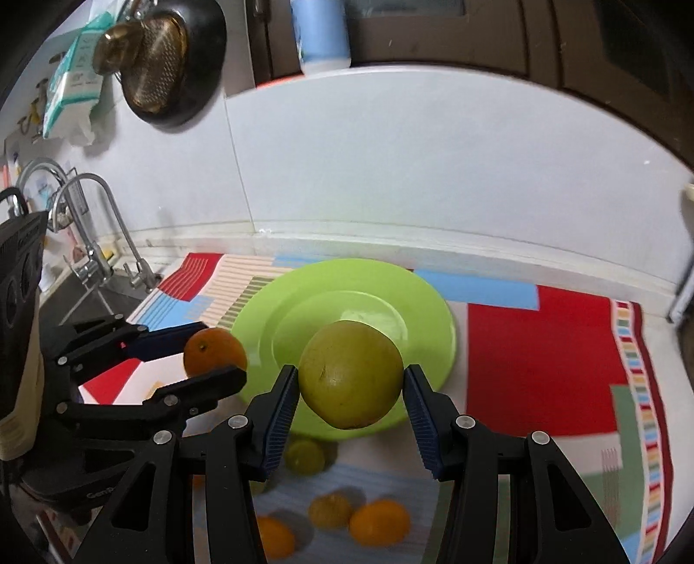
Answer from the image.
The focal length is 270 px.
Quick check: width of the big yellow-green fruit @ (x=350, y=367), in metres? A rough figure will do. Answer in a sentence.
The real-world width of the big yellow-green fruit @ (x=350, y=367) is close to 0.04 metres.
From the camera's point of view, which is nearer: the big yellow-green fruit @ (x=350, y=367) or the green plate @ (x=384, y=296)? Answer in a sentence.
Comparing the big yellow-green fruit @ (x=350, y=367) and the green plate @ (x=384, y=296), the smaller distance from the camera belongs to the big yellow-green fruit.
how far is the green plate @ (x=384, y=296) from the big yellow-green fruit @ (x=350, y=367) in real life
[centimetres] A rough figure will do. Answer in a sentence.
The big yellow-green fruit @ (x=350, y=367) and the green plate @ (x=384, y=296) sit about 19 centimetres from each other.
